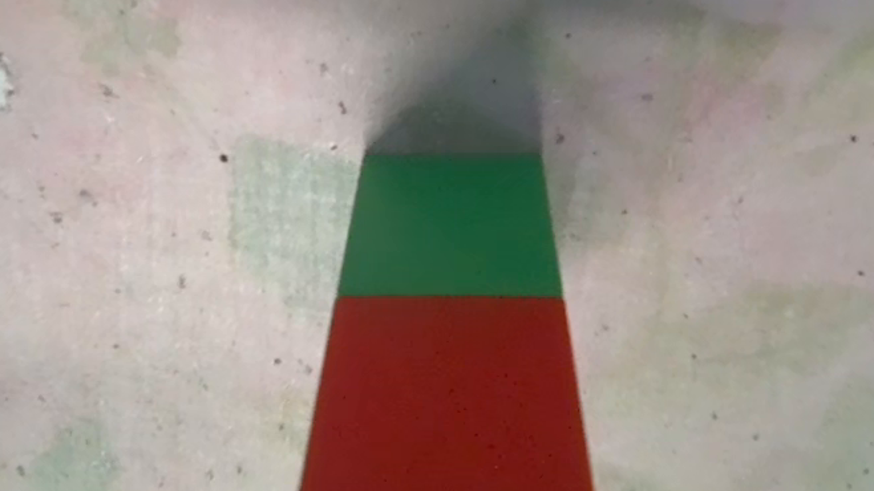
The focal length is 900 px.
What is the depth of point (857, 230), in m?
0.164
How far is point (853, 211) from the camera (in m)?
0.162
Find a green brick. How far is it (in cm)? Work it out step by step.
Location: (452, 220)
Edges: (351, 225), (552, 226)
Span in pixels = √((552 - 351)² + (226 - 225)²) = 201 px
Actual span ≈ 3.1 cm
Depth = focal length × actual span / span in pixels = 900 × 3.1 / 201 = 13.9 cm
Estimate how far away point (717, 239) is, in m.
0.165
